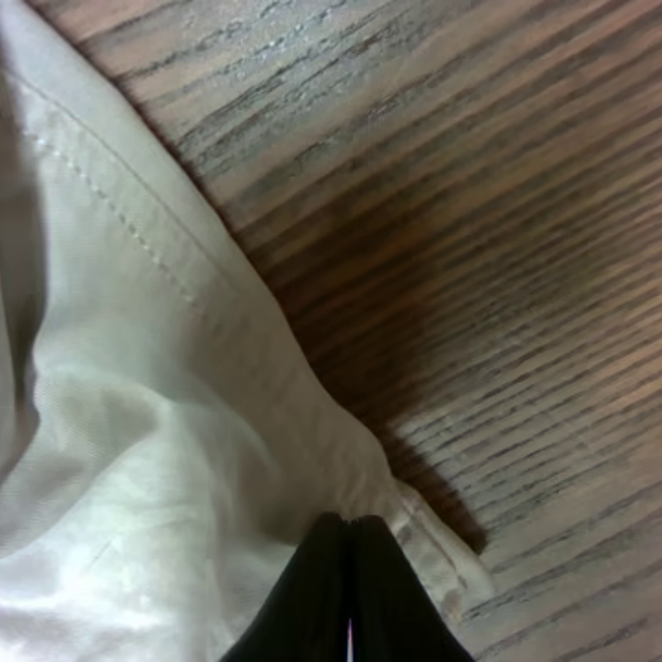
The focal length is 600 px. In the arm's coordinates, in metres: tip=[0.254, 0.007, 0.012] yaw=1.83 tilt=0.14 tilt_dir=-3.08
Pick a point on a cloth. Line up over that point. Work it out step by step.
Cloth: at (65, 449)
Where the gripper would land: (344, 483)
Gap right in the picture ≈ -0.051 m
Gap up in the picture ≈ 0.008 m
Picture right, in the arm's axes = (cos(yaw), sin(yaw)) = (cos(1.83), sin(1.83)) = (-0.256, 0.967)
Picture up, in the arm's axes = (-sin(yaw), cos(yaw)) = (-0.967, -0.256)
Move = gap right × picture right + gap up × picture up = -0.051 × (-0.256, 0.967) + 0.008 × (-0.967, -0.256) = (0.005, -0.051) m
Target = tip + move = (0.254, 0.007) + (0.005, -0.051) = (0.259, -0.044) m
Length of the move = √(0.005² + (-0.051)²) = 0.051 m
Lined up before the move (within 0.02 m)? 0.051 ≥ 0.02, so no
